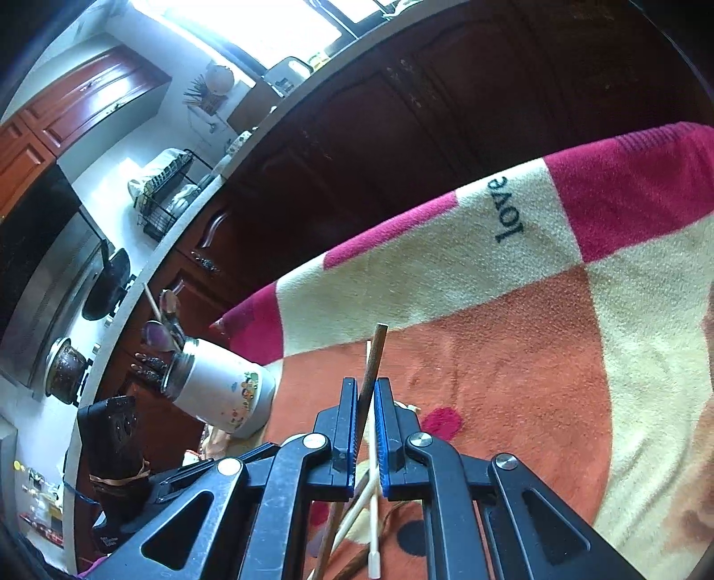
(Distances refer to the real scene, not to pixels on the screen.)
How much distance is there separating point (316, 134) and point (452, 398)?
90.7cm

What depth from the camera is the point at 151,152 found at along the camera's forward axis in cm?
111.4

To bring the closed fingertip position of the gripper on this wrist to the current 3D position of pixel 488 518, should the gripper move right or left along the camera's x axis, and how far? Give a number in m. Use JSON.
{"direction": "right", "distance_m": 0.033}

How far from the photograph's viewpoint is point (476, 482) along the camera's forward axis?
63 millimetres

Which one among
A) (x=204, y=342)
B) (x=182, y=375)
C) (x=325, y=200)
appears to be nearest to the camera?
(x=182, y=375)

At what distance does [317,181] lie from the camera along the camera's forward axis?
3.073ft

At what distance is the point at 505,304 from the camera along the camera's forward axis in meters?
0.18

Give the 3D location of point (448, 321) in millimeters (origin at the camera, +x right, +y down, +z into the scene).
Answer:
(72, 3, 215)

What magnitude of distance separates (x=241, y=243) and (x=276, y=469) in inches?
43.72

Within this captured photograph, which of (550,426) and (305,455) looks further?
(550,426)

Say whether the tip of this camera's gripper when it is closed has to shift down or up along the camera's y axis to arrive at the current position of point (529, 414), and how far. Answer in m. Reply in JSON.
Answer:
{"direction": "down", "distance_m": 0.025}

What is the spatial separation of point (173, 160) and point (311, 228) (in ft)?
3.07

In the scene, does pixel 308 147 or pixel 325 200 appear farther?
pixel 325 200

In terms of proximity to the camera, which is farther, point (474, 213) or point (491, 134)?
point (491, 134)

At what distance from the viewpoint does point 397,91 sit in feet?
1.92

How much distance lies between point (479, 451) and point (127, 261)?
1.25 metres

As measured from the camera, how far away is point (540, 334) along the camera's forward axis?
15.9 centimetres

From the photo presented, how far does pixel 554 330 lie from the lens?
0.499 feet

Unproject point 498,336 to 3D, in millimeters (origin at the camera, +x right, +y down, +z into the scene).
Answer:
(101, 14, 182)

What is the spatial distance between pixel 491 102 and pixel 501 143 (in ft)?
0.47

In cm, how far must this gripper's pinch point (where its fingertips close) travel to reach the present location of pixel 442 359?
9.9

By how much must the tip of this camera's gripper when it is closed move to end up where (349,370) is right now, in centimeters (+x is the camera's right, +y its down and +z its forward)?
(-1.1, 1.6, 13.8)

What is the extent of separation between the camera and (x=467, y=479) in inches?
2.42

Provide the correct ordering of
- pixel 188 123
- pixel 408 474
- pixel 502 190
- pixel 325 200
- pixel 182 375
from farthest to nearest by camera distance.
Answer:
pixel 188 123, pixel 325 200, pixel 182 375, pixel 502 190, pixel 408 474

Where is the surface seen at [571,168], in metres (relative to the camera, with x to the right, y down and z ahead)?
(0.164, -0.115, 0.142)

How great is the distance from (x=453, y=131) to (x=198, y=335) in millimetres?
1055

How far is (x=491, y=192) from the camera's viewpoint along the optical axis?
0.19 m
